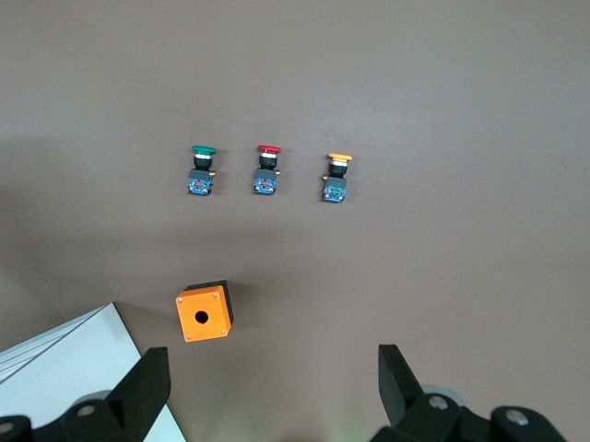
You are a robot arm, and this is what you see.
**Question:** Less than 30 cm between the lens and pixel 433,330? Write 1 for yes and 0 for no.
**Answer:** 0

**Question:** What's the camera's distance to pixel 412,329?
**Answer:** 64.3 cm

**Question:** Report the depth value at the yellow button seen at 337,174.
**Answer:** 58.7 cm

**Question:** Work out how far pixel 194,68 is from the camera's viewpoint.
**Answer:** 57.8 cm

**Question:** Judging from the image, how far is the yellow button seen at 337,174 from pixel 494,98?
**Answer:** 28.6 cm

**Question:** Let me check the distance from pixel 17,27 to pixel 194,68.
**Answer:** 28.7 cm

